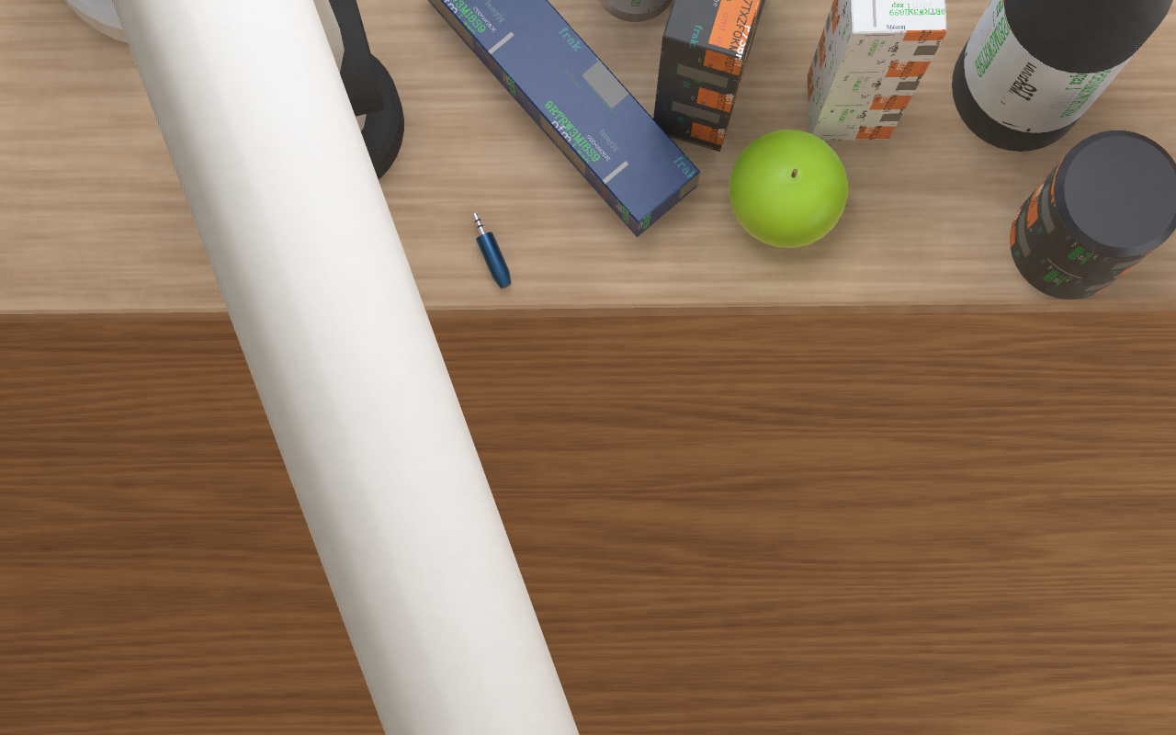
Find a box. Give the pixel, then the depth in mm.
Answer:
[871, 65], 1046 mm

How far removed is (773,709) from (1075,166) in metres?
1.055

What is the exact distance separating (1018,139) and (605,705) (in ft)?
3.266

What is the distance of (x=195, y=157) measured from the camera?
546 mm

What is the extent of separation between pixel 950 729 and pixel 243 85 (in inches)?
62.91

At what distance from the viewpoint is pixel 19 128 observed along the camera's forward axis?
46.77 inches

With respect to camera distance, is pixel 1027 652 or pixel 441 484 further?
pixel 1027 652

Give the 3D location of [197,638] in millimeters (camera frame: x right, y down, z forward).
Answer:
(-378, 263, 2031)

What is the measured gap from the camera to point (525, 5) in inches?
45.73

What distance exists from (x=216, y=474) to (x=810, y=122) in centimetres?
103.3

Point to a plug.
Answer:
[492, 254]

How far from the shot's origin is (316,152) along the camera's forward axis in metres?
0.545

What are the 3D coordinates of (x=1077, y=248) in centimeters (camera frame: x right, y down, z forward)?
(24.9, -6.0, 106.7)

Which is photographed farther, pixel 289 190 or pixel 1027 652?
pixel 1027 652

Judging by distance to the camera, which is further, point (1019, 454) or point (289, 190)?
point (1019, 454)

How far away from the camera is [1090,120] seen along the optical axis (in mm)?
1189

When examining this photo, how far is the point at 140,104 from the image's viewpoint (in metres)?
1.190

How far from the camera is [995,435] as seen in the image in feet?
6.763

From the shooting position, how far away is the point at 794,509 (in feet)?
6.726
